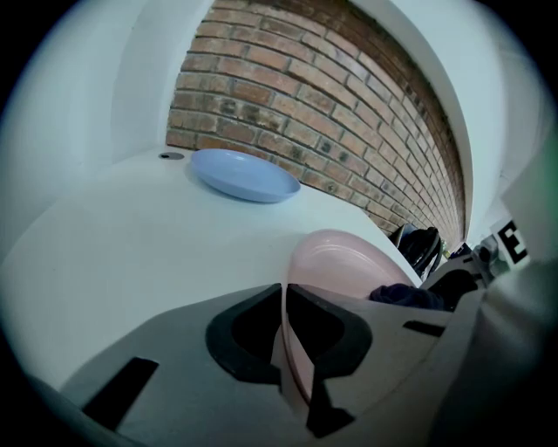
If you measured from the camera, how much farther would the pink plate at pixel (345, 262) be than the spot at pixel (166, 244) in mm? The depth gap between the spot at pixel (166, 244) and the farther pink plate at pixel (345, 262) is 64 millimetres.
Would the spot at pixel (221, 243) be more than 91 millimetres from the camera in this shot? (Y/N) Y
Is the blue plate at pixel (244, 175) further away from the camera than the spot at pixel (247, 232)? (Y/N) Y
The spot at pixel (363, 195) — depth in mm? The range from the camera to the spot at pixel (363, 195) is 532 millimetres.
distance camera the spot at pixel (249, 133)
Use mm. The picture puts the spot at pixel (249, 133) at a depth of 341 millimetres.
